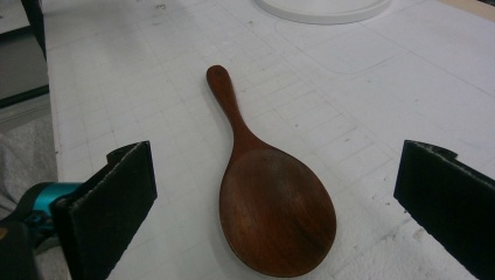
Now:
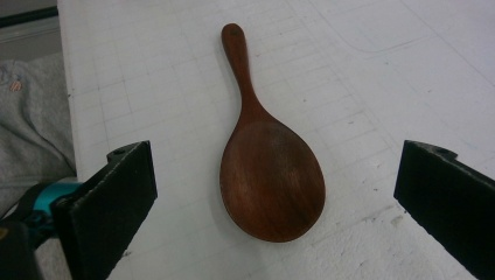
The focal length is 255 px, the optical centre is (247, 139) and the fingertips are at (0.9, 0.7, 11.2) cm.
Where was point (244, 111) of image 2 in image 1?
[237, 142]
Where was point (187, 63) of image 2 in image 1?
[175, 106]
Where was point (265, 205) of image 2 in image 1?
[273, 237]
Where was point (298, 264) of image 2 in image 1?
out of view
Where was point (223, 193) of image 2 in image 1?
[225, 229]
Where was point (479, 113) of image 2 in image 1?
[470, 114]
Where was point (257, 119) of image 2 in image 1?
[251, 148]
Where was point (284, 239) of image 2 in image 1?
[299, 272]
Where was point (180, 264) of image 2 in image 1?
out of view
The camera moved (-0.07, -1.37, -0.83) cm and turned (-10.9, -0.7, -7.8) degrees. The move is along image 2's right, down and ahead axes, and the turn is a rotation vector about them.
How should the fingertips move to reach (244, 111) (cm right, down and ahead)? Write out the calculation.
Same point in image 1: (237, 142)
Lens distortion: small
Without the rotation = (237, 142) rotated by (10.9, 0.7, 7.8) degrees = (243, 92)
Shift in y = 92 − 111 = -19 px
Pixels from centre = 92 − 139 = -47 px
Depth = (focal length × move down − pixels from centre × move ahead) ÷ shift = (255 × (-1.37) − (-47) × (-0.83)) ÷ (-19) = (-349.35 − 39.01) ÷ (-19) = -388.36 ÷ (-19) = 20.4 cm
Right of the camera = (x − centre x) × depth ÷ focal length = (244 − 247) × 20.4 ÷ 255 = -0.2 cm
Down from the camera = (y − centre y) × depth ÷ focal length = (111 − 139) × 20.4 ÷ 255 = -2.2 cm
From the fingertips = (right, down, depth) − fingertips = (-0.2, -2.2, 20.4) − (0.9, 0.7, 11.2) = (-1.1, -2.9, 9.2) cm
Between the fingers? no
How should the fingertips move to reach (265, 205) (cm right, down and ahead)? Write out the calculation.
Same point in image 1: (273, 237)
Lens distortion: small
Without the rotation = (273, 237) rotated by (10.9, 0.7, 7.8) degrees = (265, 187)
Shift in y = 187 − 205 = -18 px
Pixels from centre = 187 − 139 = 48 px
Depth = (focal length × move down − pixels from centre × move ahead) ÷ shift = (255 × (-1.37) − 48 × (-0.83)) ÷ (-18) = (-349.35 − (-39.84)) ÷ (-18) = -309.51 ÷ (-18) = 17.2 cm
Right of the camera = (x − centre x) × depth ÷ focal length = (265 − 247) × 17.2 ÷ 255 = 1.2 cm
Down from the camera = (y − centre y) × depth ÷ focal length = (205 − 139) × 17.2 ÷ 255 = 4.5 cm
From the fingertips = (right, down, depth) − fingertips = (1.2, 4.5, 17.2) − (0.9, 0.7, 11.2) = (0.3, 3.8, 6.0) cm
Between the fingers? no
